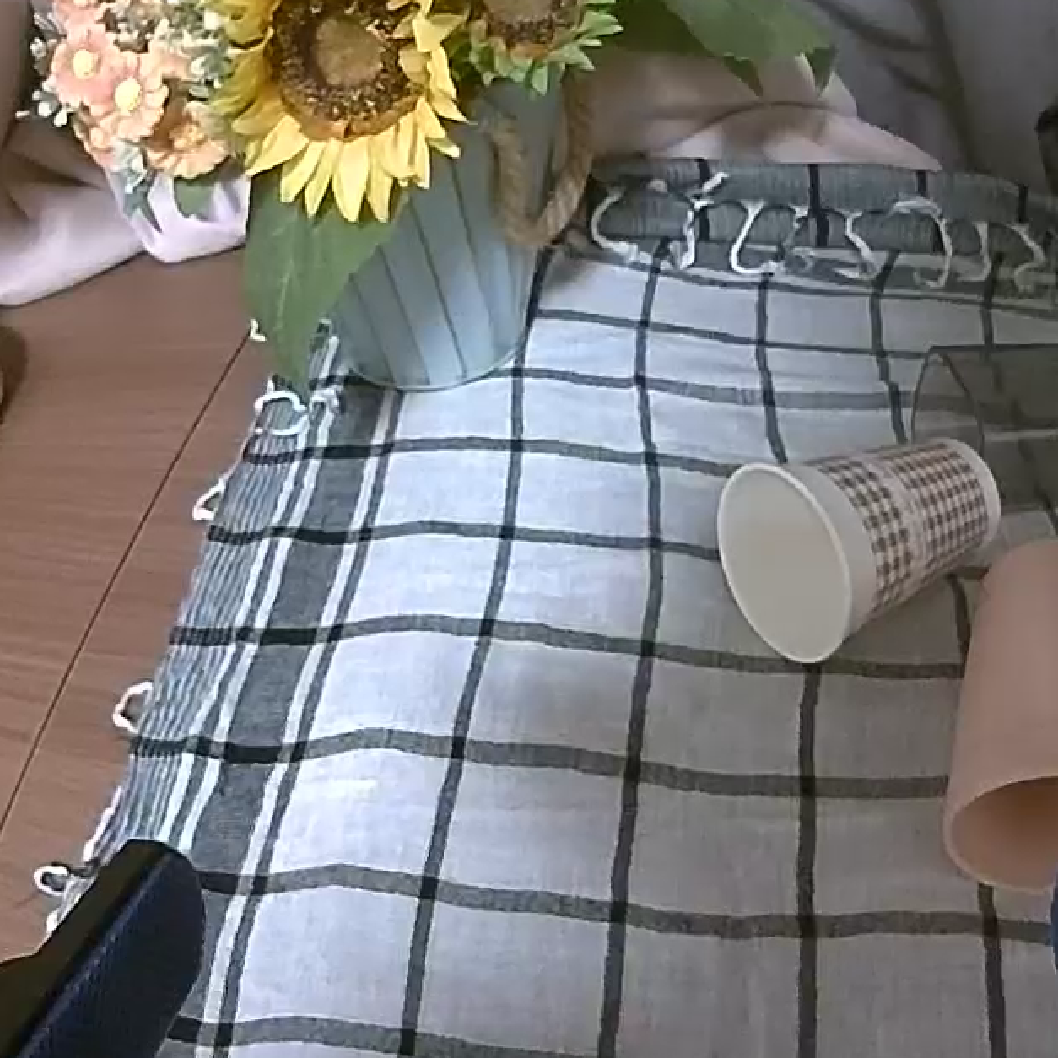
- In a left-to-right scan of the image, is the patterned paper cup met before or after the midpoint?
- After.
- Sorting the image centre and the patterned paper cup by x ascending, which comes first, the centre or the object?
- The centre.
